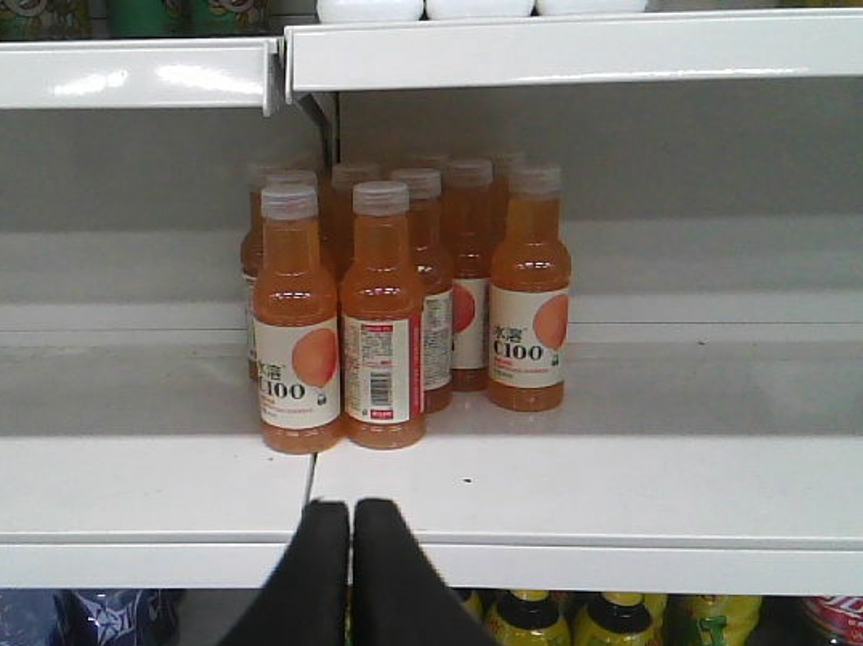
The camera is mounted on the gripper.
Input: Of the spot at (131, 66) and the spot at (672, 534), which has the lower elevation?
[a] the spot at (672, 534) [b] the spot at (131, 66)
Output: a
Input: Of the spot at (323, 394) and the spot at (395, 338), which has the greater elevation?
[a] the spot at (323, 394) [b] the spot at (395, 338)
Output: b
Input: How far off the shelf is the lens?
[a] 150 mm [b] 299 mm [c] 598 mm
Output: b
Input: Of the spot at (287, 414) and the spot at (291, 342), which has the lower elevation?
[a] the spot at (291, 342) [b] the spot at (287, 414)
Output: b
